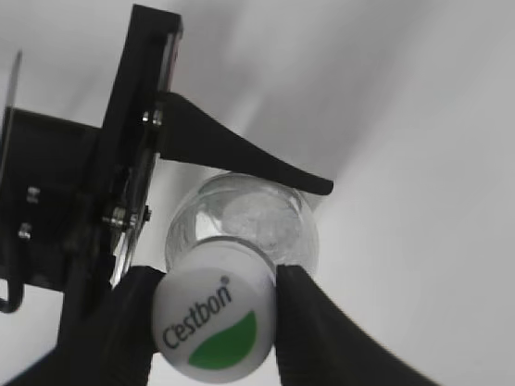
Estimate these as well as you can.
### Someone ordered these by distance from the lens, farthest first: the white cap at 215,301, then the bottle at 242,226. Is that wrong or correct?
wrong

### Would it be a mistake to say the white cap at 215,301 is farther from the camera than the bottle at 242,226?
yes

